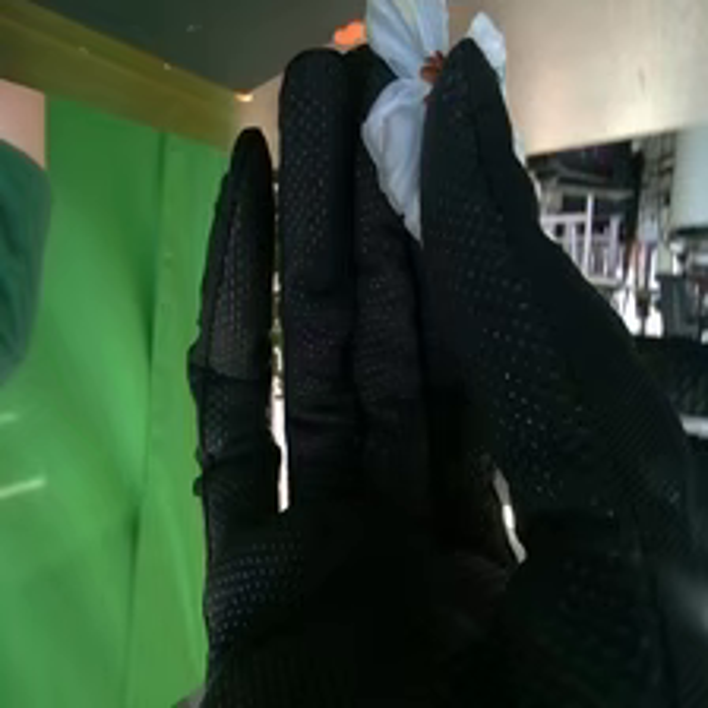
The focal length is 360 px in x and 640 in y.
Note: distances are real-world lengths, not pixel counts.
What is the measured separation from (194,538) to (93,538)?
288 mm

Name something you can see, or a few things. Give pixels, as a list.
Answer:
- white flower (396,140)

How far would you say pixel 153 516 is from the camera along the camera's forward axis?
1.136m

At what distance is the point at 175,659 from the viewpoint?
4.005 ft

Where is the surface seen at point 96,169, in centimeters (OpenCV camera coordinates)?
(-70.1, -27.7, 95.1)

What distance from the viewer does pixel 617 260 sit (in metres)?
2.543

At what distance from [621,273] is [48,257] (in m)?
3.157

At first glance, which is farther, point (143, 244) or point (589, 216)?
point (589, 216)

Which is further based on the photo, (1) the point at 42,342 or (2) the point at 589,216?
(2) the point at 589,216

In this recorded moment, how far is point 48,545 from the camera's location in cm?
98.3

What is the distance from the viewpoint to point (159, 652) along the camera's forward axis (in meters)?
1.187

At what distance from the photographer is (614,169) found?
7.882ft

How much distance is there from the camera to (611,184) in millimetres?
2445

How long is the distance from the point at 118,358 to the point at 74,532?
12.05 inches

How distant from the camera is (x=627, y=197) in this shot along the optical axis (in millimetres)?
2418

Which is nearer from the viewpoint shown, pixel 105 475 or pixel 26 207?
pixel 26 207

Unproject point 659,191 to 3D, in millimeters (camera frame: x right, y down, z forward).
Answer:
(1969, -590, 2310)

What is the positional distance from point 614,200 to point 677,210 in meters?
0.957
